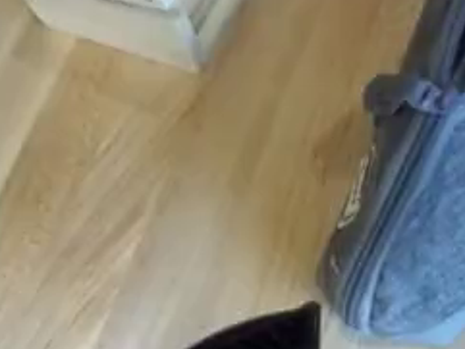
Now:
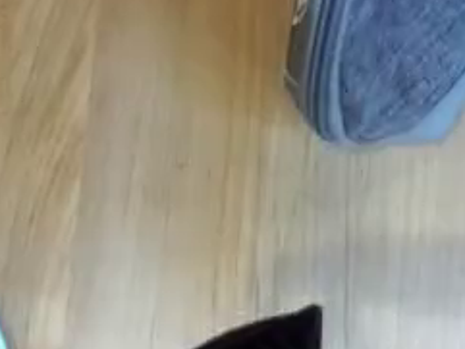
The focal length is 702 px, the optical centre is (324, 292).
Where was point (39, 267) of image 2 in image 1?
out of view
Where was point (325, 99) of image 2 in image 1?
[362, 287]
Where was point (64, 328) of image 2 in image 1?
out of view
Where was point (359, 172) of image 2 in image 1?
out of view
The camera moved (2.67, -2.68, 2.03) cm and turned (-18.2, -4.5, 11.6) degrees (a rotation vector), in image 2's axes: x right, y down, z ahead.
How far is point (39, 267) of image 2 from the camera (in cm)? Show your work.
Match in image 1: out of view, so can't triangulate
Depth by eye ≈ 34.2 cm
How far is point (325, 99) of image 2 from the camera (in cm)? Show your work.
Match in image 1: (362, 287)
Lens distortion: small
Without the rotation = (362, 287) rotated by (18.2, 4.5, -11.6) degrees = (396, 42)
Parallax in x = 396 − 325 = 71 px
Pixels from centre = 396 − 324 = 72 px
Depth = (focal length × move right − pixels from centre × move ahead) ÷ parallax = (702 × 2.67 − 72 × 2.03) ÷ 71 = (1874.34 − 146.16) ÷ 71 = 1728.18 ÷ 71 = 24.3 cm
